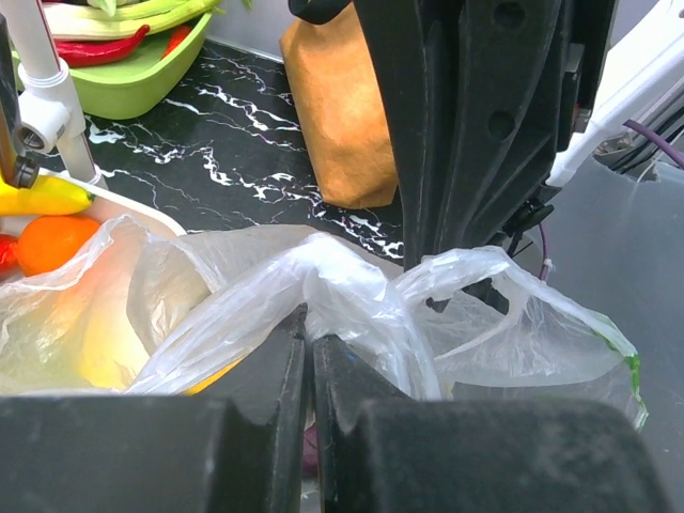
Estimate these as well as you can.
depth from camera for the surface at (269, 375)
In cm, please. Answer: 8.7
Is the gap between the camera and the surface at (555, 62) smaller than 20 centimetres? Answer yes or no. Answer: yes
Relative to the camera, is the surface at (386, 370) farther off than the surface at (570, 210)? Answer yes or no. Answer: no
Need the farther of the surface at (40, 292) and the surface at (121, 193) from the camera. Answer: surface at (121, 193)
Could you estimate how far the surface at (682, 27) is from the camera? In cm, please. Answer: 36.8
How far is it from the surface at (386, 370) over to the surface at (682, 27)? In cm, please. Answer: 41.3
Tell me the distance between the surface at (121, 193) and the surface at (570, 210). In cm, please. Answer: 59.3
